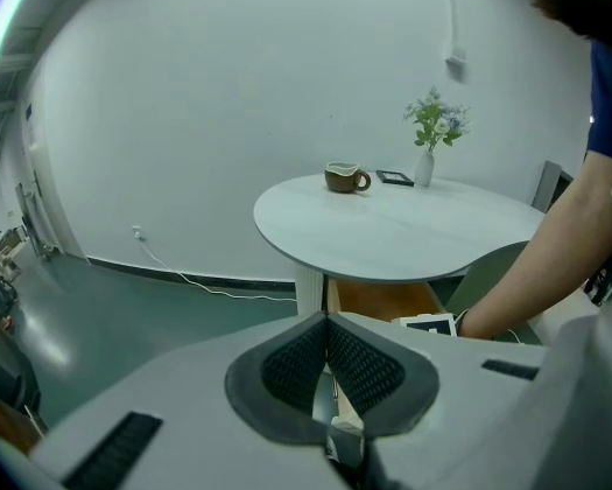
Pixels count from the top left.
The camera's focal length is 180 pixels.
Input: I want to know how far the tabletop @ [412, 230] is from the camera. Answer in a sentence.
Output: In this image, the depth of the tabletop @ [412, 230] is roughly 285 mm.
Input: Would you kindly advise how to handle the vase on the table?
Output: Please grip it gently around its body and keep it upright so that the flowers don't tip it over.
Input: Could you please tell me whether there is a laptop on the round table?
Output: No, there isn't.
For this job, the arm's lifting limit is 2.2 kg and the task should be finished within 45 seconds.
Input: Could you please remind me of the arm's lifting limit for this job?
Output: It is 2.2 kg.
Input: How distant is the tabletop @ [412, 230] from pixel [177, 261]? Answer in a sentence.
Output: The straight-line distance between pixel [177, 261] and the tabletop @ [412, 230] is 1296 mm.
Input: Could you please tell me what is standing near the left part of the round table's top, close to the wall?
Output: It is a brown mug with a white, wavy band around its rim.
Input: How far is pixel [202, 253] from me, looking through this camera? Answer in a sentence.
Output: The scene depth at pixel [202, 253] is 985 mm.
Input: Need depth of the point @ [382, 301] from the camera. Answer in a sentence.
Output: In this image, the depth of the point @ [382, 301] is roughly 424 mm.
